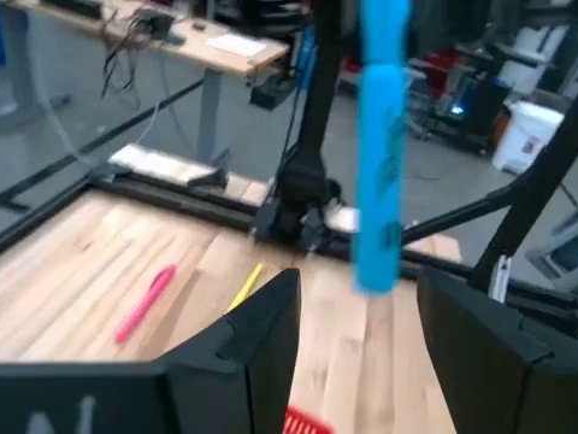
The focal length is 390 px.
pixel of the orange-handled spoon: not in frame
the spot at x=436, y=206 distance to camera: 2.69 m
nearer the camera, the spot at x=145, y=312 or the spot at x=408, y=206: the spot at x=145, y=312
depth at the pink marker: 0.55 m
